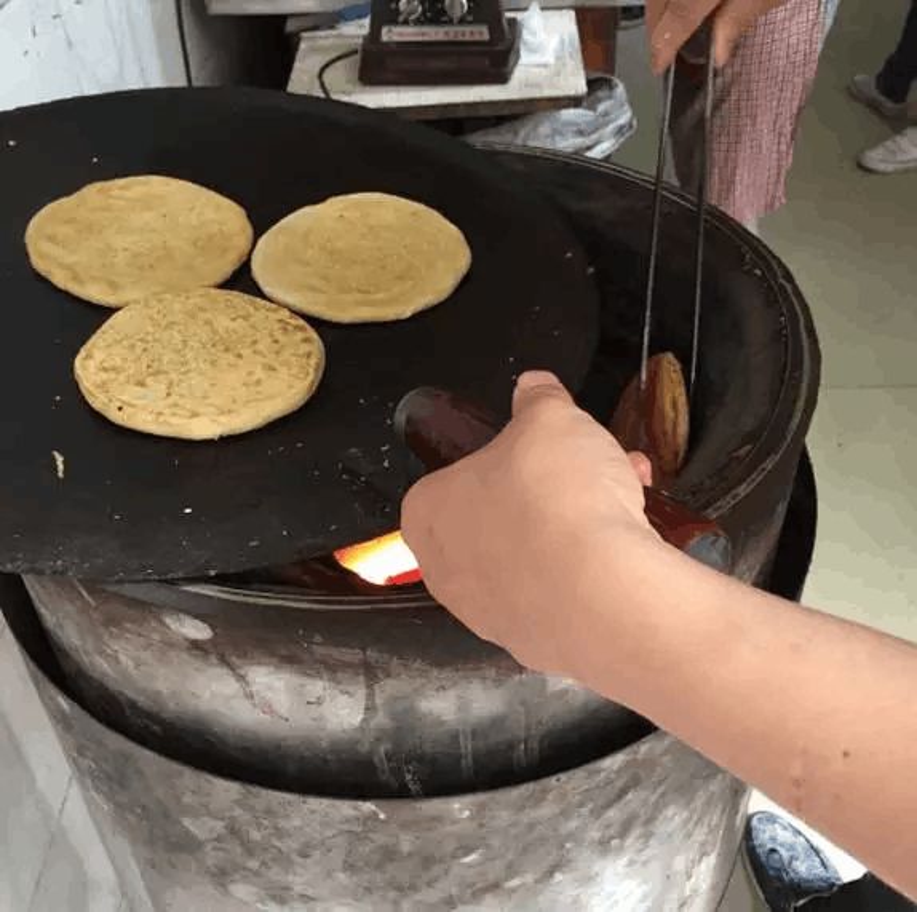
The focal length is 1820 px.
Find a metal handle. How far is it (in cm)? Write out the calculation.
Pixel: (475, 428)
Endpoints: (395, 409), (730, 550)
Size in the image = sqrt((730 - 395)^2 + (550 - 409)^2) = 363 px
Real size ≈ 14.1 cm
Depth = focal length * real size / size in the image = 1820 * 14.1 / 363 = 70.7 cm
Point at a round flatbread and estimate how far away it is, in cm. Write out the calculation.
Pixel: (198, 366)
Endpoints: (74, 372), (323, 356)
Size in the image = sqrt((323 - 74)^2 + (372 - 356)^2) = 250 px
Real size ≈ 11.2 cm
Depth = focal length * real size / size in the image = 1820 * 11.2 / 250 = 81.5 cm
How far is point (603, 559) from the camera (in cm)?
61.3
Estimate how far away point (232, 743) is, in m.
0.838
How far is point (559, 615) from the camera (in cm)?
62.3
